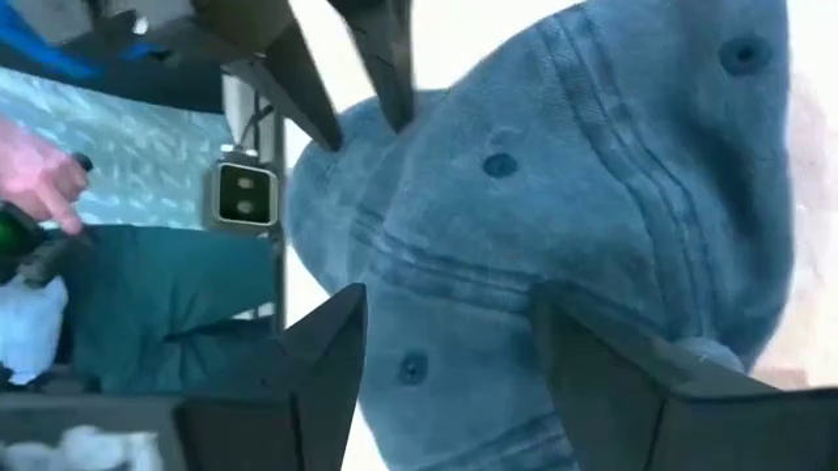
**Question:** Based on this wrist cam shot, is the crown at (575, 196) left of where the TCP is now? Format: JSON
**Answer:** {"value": false}

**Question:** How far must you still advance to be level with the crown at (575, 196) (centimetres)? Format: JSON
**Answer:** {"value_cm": 1.4}

